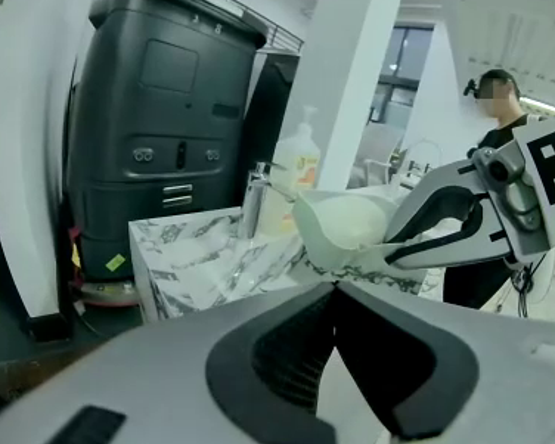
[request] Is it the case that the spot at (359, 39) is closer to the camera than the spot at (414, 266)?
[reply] no
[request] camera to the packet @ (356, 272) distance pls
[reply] no packet visible
